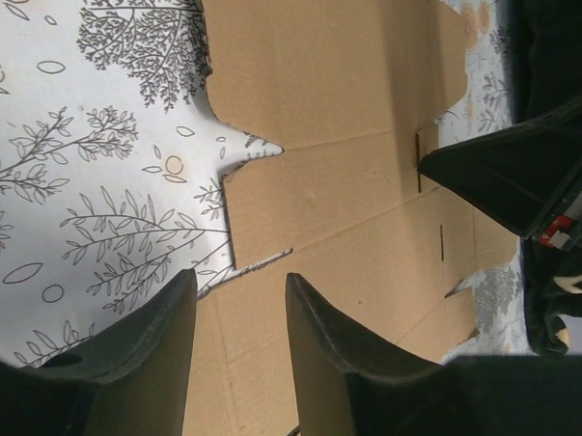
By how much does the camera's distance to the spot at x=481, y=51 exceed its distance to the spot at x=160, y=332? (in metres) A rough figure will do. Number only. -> 0.31
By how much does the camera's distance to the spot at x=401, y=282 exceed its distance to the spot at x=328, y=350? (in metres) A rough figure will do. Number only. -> 0.22
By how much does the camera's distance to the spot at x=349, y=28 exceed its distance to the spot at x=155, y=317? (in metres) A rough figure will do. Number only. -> 0.14
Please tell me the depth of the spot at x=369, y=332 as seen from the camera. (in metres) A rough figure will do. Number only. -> 0.09
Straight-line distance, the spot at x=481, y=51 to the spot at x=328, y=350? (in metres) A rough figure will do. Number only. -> 0.39
